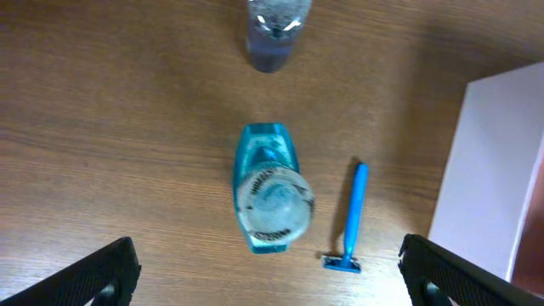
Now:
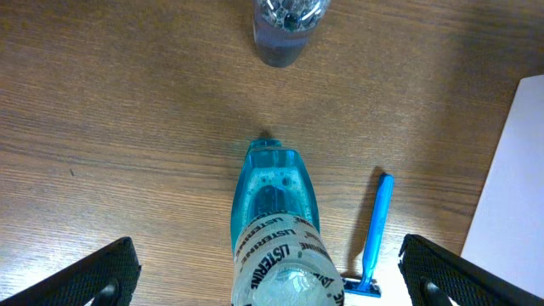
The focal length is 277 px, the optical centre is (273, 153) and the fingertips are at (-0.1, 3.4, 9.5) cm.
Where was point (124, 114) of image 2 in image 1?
[134, 112]
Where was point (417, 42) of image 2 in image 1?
[383, 52]
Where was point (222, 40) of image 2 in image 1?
[219, 50]
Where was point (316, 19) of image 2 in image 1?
[296, 29]
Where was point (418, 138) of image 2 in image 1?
[387, 133]
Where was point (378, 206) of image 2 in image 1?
[356, 192]
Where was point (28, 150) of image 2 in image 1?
[48, 144]
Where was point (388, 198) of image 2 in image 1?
[363, 184]
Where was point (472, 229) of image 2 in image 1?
[437, 211]
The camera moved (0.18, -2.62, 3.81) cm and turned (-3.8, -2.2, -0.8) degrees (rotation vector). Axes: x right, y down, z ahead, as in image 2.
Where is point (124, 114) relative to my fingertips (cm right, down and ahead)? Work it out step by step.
In image 1: (134, 112)
Lens distortion: small
Corrected for the turn = (134, 112) rotated by (3.8, 2.2, 0.8) degrees = (146, 92)
Disparity in x = 146 − 124 = 22 px
Pixels from centre = 146 − 273 = -127 px
Depth = (focal length × move right − pixels from centre × move ahead) ÷ disparity = (277 × 0.18 − (-127) × 3.81) ÷ 22 = (49.86 − (-483.87)) ÷ 22 = 533.73 ÷ 22 = 24.3 cm
Right of the camera ≈ -13.2 cm
Down from the camera ≈ -3.5 cm
From the fingertips = (right, down, depth) − fingertips = (-13.2, -3.5, 24.3) − (-0.1, 3.4, 9.5) = (-13.1, -6.9, 14.8) cm
Between the fingers? no
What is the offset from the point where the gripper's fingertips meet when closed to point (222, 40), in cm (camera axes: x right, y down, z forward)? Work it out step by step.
In image 1: (219, 50)
Lens distortion: small
Corrected for the turn = (219, 50) rotated by (3.8, 2.2, 0.8) degrees = (230, 29)
Disparity in y = 29 − 40 = -11 px
Pixels from centre = 29 − 153 = -124 px
Depth = (focal length × move down − pixels from centre × move ahead) ÷ disparity = (277 × (-2.62) − (-124) × 3.81) ÷ (-11) = (-725.74 − (-472.44)) ÷ (-11) = -253.3 ÷ (-11) = 23.0 cm
Right of the camera = (x − centre x) × depth ÷ focal length = (222 − 273) × 23.0 ÷ 277 = -4.2 cm
Down from the camera = (y − centre y) × depth ÷ focal length = (40 − 153) × 23.0 ÷ 277 = -9.4 cm
From the fingertips = (right, down, depth) − fingertips = (-4.2, -9.4, 23.0) − (-0.1, 3.4, 9.5) = (-4.1, -12.8, 13.5) cm
Between the fingers? no
